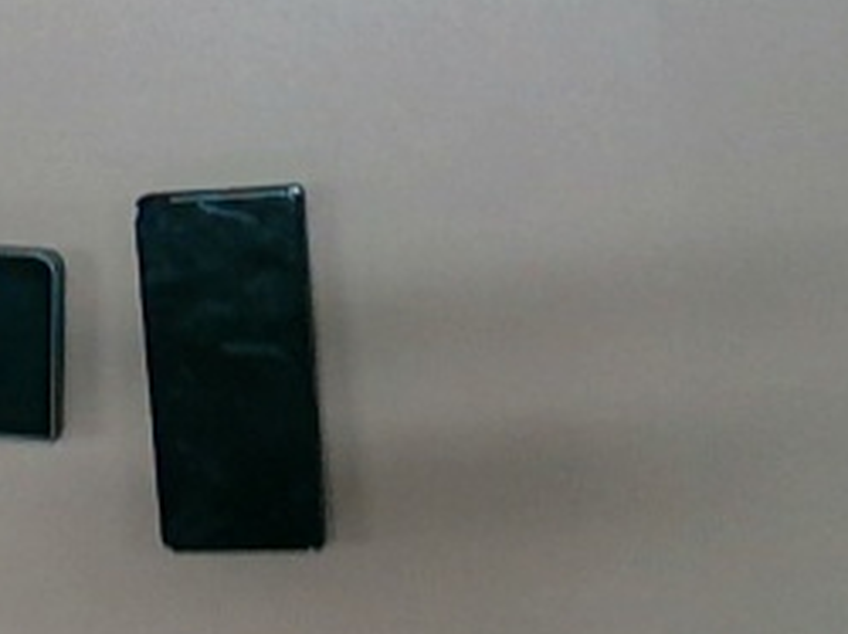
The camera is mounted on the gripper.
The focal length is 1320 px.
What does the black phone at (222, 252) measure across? 0.071 m.
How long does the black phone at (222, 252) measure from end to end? 0.154 m.
